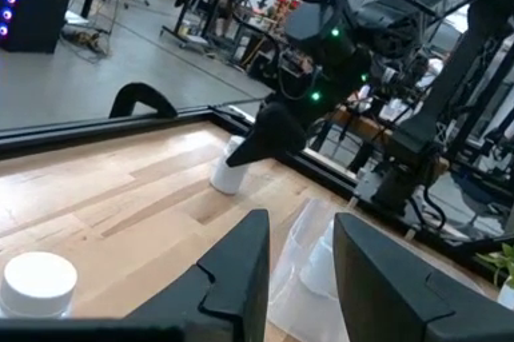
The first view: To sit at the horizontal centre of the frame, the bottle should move right.
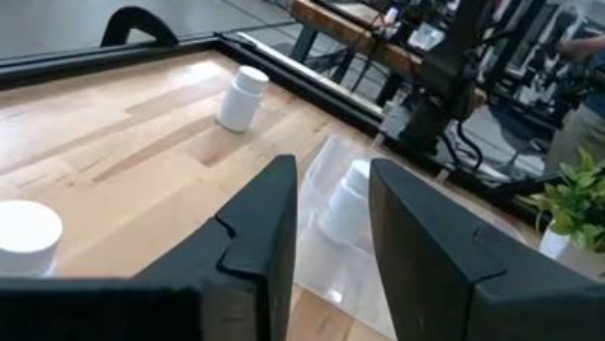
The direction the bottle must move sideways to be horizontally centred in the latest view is right.
